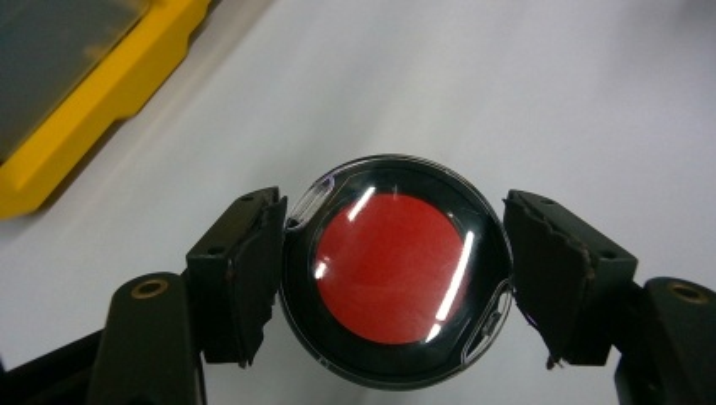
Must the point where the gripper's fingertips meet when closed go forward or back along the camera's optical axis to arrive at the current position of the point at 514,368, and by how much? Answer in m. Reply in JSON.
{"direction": "forward", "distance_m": 0.042}

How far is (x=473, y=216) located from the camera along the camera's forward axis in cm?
9.0

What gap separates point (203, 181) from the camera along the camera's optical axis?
7.49 inches

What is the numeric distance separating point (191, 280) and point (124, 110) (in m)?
0.175

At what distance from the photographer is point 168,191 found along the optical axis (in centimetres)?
18.8

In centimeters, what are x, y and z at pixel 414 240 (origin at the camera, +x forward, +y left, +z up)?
(8.7, -1.3, -0.9)

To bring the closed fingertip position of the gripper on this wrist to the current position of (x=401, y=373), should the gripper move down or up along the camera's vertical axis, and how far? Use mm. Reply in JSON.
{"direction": "down", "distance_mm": 29}

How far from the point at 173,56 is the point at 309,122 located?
91mm

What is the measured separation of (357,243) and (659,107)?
215mm

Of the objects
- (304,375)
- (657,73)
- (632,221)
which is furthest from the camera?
(657,73)

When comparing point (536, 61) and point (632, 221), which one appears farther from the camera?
point (536, 61)

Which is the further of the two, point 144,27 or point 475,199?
point 144,27

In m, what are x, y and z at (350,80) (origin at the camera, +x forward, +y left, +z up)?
(0.214, 0.005, 0.072)

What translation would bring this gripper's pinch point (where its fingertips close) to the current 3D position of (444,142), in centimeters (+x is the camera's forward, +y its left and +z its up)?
(8.4, -3.7, 4.0)

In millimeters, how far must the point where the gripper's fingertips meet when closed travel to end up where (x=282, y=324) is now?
81

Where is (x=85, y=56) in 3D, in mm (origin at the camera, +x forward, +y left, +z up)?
(180, 135, 73)

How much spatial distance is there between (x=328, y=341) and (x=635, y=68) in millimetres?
243

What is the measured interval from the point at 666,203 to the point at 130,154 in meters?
0.279

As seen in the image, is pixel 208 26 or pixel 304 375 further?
pixel 208 26

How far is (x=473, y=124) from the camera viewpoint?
201mm

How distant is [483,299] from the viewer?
8.3 centimetres

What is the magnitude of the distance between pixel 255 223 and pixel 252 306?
0.057 ft

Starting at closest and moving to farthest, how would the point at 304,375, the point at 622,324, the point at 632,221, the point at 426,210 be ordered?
the point at 622,324 → the point at 426,210 → the point at 304,375 → the point at 632,221

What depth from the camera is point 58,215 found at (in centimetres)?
18.4

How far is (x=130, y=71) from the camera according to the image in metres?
0.191

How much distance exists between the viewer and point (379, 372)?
0.078m

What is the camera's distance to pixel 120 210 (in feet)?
0.606
